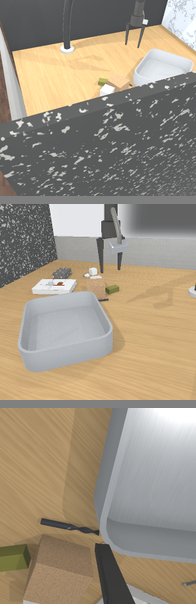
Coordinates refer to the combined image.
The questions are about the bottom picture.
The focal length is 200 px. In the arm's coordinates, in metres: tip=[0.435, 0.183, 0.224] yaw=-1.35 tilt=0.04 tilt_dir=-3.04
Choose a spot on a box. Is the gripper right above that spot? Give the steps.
Box: pixel (59, 572)
Going straight down, the gripper lands at: (60, 463)
Error right in the picture ≈ 0.000 m
Error up in the picture ≈ -0.137 m
Picture right, in the arm's axes = (cos(yaw), sin(yaw)) = (cos(-1.35), sin(-1.35)) = (0.219, -0.976)
Picture up, in the arm's axes = (-sin(yaw), cos(yaw)) = (0.976, 0.219)
Move = error right · picture right + error up · picture up = 0.000 · (0.219, -0.976) + (-0.137) · (0.976, 0.219) = (-0.134, -0.030) m
New position = tip + move = (0.435, 0.183) + (-0.134, -0.030) = (0.301, 0.153) m
Distance to move = √((-0.134)² + (-0.030)²) = 0.137 m
Lined up (within 0.02 m)? 0.137 ≥ 0.02, so no
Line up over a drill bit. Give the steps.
Drill bit: pixel (67, 526)
Going straight down, the gripper lands at: (60, 463)
Error right in the picture ≈ 0.010 m
Error up in the picture ≈ -0.099 m
Picture right, in the arm's axes = (cos(yaw), sin(yaw)) = (cos(-1.35), sin(-1.35)) = (0.219, -0.976)
Picture up, in the arm's axes = (-sin(yaw), cos(yaw)) = (0.976, 0.219)
Move = error right · picture right + error up · picture up = 0.010 · (0.219, -0.976) + (-0.099) · (0.976, 0.219) = (-0.094, -0.031) m
New position = tip + move = (0.435, 0.183) + (-0.094, -0.031) = (0.341, 0.152) m
Distance to move = √((-0.094)² + (-0.031)²) = 0.099 m
Lined up to begin with (within 0.02 m)? 0.099 ≥ 0.02, so no
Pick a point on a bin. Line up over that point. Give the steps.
Bin: pixel (174, 484)
Going straight down, the gripper lands at: (60, 463)
Error right in the picture ≈ 0.165 m
Error up in the picture ≈ -0.029 m
Picture right, in the arm's axes = (cos(yaw), sin(yaw)) = (cos(-1.35), sin(-1.35)) = (0.219, -0.976)
Picture up, in the arm's axes = (-sin(yaw), cos(yaw)) = (0.976, 0.219)
Move = error right · picture right + error up · picture up = 0.165 · (0.219, -0.976) + (-0.029) · (0.976, 0.219) = (0.008, -0.167) m
New position = tip + move = (0.435, 0.183) + (0.008, -0.167) = (0.443, 0.016) m
Distance to move = √(0.008² + (-0.167)²) = 0.167 m
Lined up to begin with (within 0.02 m)? 0.167 ≥ 0.02, so no
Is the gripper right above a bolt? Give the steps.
Bolt: pixel (193, 582)
Going straight down, the gripper lands at: (60, 463)
Error right in the picture ≈ 0.252 m
Error up in the picture ≈ -0.228 m
Picture right, in the arm's axes = (cos(yaw), sin(yaw)) = (cos(-1.35), sin(-1.35)) = (0.219, -0.976)
Picture up, in the arm's axes = (-sin(yaw), cos(yaw)) = (0.976, 0.219)
Move = error right · picture right + error up · picture up = 0.252 · (0.219, -0.976) + (-0.228) · (0.976, 0.219) = (-0.167, -0.296) m
New position = tip + move = (0.435, 0.183) + (-0.167, -0.296) = (0.268, -0.113) m
Distance to move = √((-0.167)² + (-0.296)²) = 0.340 m
Lined up (within 0.02 m)? 0.340 ≥ 0.02, so no
